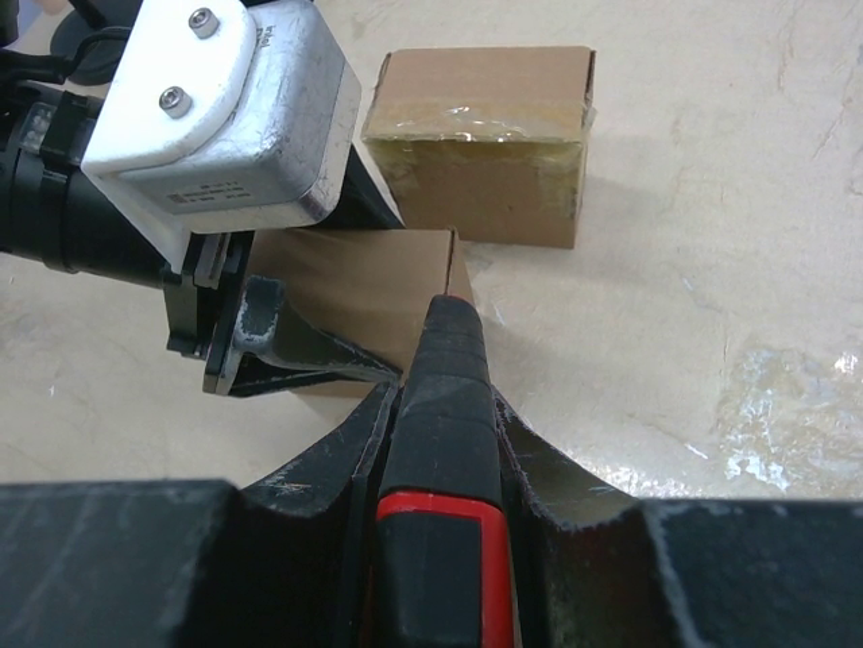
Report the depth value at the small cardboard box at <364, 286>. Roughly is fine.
0.24 m.

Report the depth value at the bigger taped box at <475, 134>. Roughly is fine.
0.26 m.

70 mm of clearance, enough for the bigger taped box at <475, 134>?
No.

